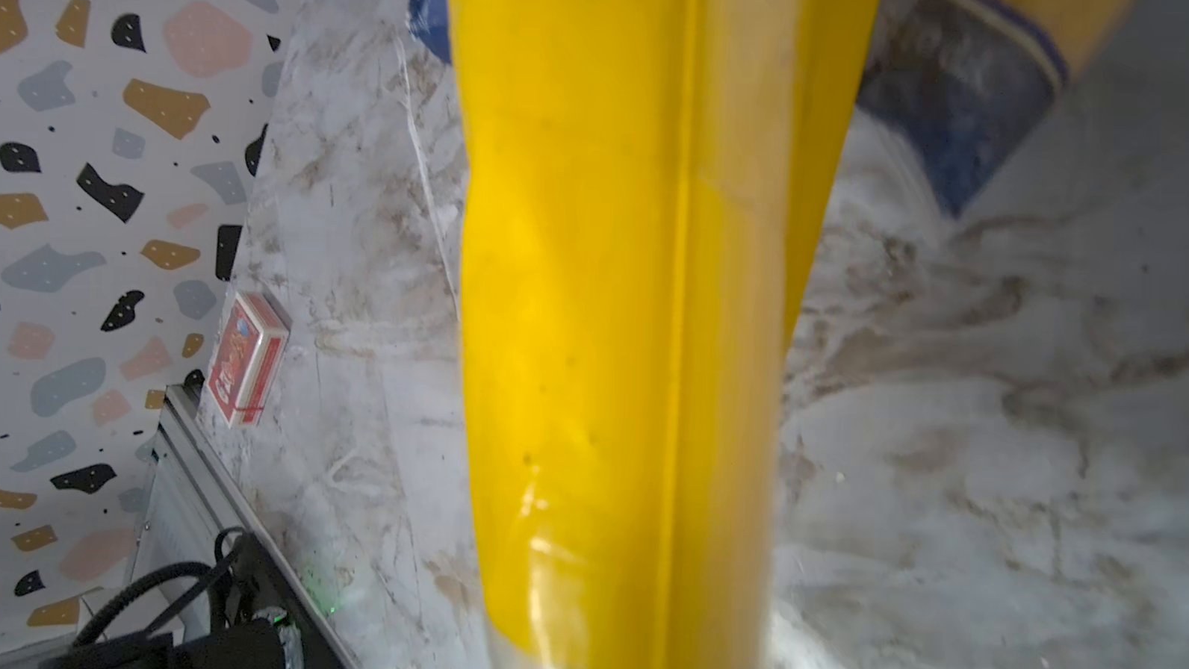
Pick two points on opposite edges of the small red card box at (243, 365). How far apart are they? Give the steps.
Actual span ≈ 9.5 cm
Edges: (224, 419), (267, 302)
Span in the image = sqrt((267 - 224)^2 + (419 - 302)^2) = 125 px
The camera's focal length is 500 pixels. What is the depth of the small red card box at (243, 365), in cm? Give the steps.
Distance from the camera = focal length * actual span / span in the image = 500 * 9.5 / 125 = 38.0 cm
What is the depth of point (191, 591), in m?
0.379
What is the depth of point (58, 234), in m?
0.417
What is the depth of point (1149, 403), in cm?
14.8
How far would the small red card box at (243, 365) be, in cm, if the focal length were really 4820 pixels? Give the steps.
Distance from the camera = focal length * actual span / span in the image = 4820 * 9.5 / 125 = 366.3 cm
